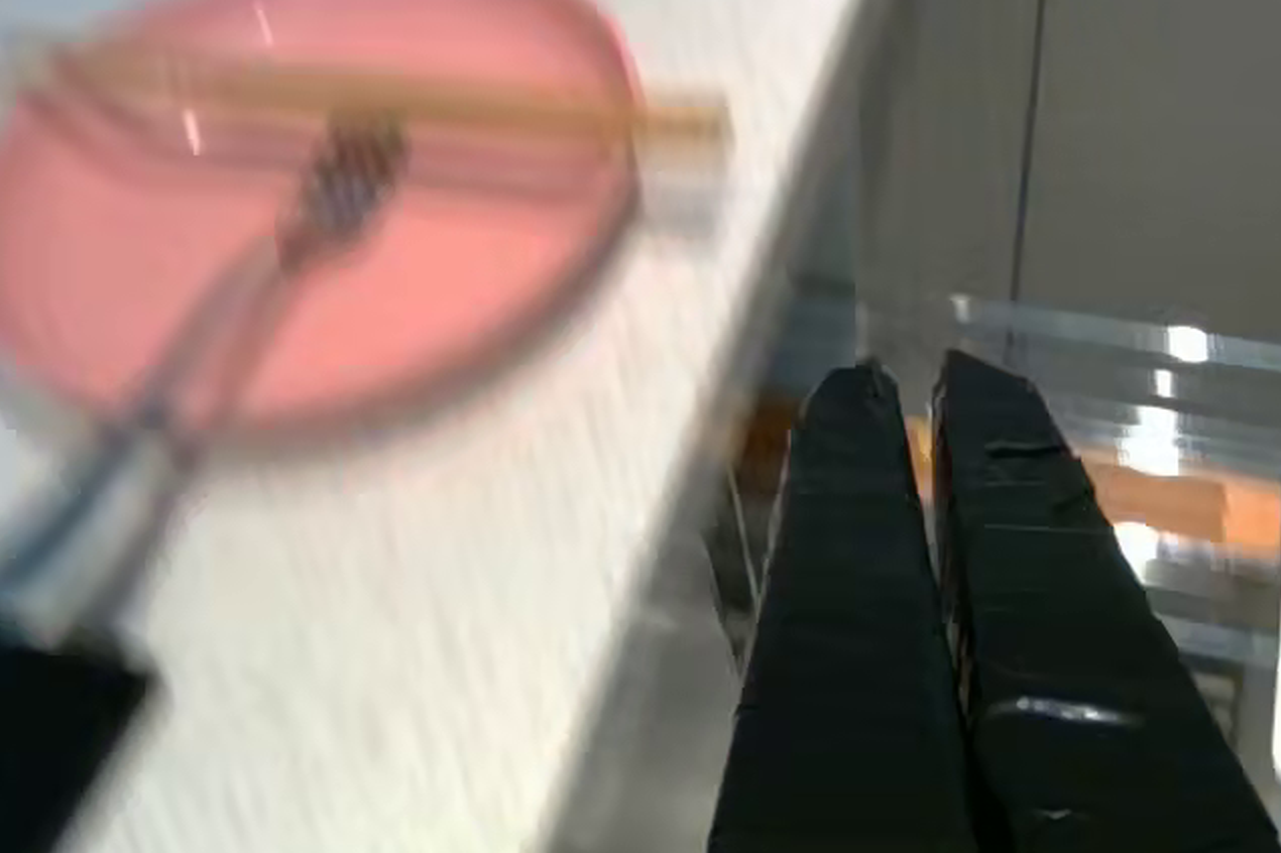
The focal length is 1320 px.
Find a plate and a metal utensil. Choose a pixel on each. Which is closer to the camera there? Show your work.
Plate: pixel (122, 206), depth ≈ 40.4 cm
Metal utensil: pixel (69, 553), depth ≈ 34.2 cm
Comparison: 34.2 < 40.4
Closer to the camera: metal utensil
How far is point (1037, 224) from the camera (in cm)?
78.0
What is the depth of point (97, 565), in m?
0.339
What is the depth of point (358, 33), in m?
0.428
